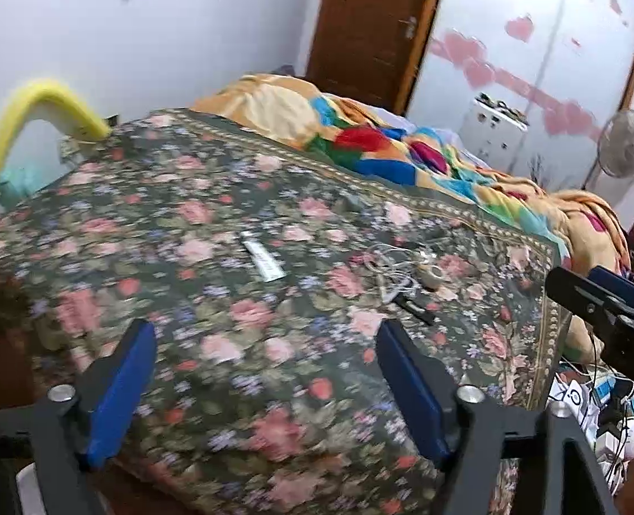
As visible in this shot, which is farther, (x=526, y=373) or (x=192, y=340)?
(x=526, y=373)

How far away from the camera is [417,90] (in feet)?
6.310

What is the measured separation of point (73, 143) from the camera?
0.966 meters

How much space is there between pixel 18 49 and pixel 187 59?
90.4cm

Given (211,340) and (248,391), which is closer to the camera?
(248,391)

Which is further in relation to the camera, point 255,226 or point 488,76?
point 488,76

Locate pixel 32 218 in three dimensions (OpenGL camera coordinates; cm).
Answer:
(-43.4, 5.4, -39.3)

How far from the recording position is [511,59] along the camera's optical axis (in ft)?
5.249

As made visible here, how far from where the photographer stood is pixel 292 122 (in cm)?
74.6

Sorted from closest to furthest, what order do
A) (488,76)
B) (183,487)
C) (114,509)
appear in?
1. (183,487)
2. (114,509)
3. (488,76)

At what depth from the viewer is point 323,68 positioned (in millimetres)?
2592

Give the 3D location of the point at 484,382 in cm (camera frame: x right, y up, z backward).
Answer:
(23.9, -17.6, -42.0)

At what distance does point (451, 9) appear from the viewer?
155.9 cm

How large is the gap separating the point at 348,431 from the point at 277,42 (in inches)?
99.23

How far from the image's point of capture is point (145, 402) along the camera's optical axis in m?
0.306

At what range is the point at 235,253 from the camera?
19.41 inches

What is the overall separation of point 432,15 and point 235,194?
1886 mm

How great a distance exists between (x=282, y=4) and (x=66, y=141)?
1.792m

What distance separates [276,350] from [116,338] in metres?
0.183

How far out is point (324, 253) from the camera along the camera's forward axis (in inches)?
21.27

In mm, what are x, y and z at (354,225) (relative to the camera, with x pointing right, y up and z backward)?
(67, 56, -605)

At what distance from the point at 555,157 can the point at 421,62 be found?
43.00 inches

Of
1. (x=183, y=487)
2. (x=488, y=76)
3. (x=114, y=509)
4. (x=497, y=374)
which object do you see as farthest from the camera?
(x=488, y=76)
